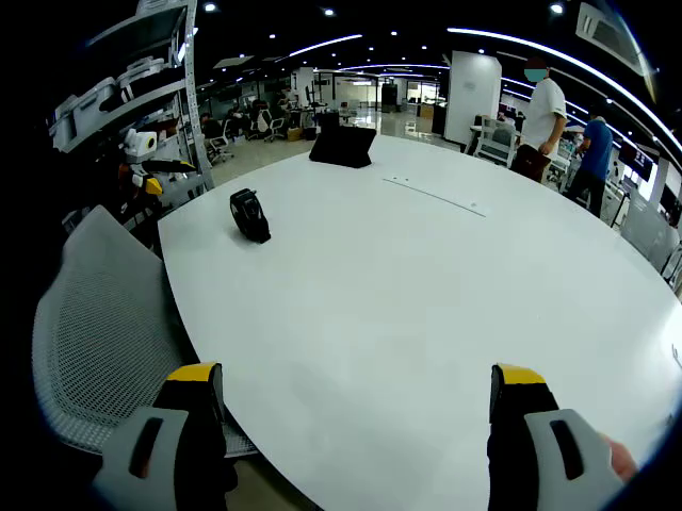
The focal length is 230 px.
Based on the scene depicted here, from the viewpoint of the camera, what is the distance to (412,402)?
0.192 m

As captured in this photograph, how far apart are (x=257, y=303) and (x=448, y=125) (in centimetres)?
615.6

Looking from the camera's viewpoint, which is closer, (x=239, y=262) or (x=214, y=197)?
(x=239, y=262)

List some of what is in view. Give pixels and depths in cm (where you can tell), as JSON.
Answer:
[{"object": "mesh office chair", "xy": [101, 331]}, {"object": "tape measure", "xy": [250, 213], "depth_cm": 37.0}]

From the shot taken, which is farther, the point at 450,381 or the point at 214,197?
the point at 214,197

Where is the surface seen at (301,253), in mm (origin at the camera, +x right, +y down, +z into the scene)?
(-81, -12, 370)

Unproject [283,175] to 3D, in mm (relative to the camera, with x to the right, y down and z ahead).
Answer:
(-211, -277, 668)

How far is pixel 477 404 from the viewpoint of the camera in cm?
18.0

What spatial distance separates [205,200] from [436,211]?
655 mm

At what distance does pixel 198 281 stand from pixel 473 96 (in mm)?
6158

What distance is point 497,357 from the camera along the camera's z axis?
218 millimetres

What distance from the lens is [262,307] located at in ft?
0.950

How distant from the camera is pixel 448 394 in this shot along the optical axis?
0.194 m

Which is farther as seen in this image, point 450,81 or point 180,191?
point 450,81

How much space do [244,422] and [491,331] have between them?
0.315 m

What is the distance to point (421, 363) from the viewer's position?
0.225 metres

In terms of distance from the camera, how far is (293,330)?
26.2 cm

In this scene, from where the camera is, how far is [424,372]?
217mm
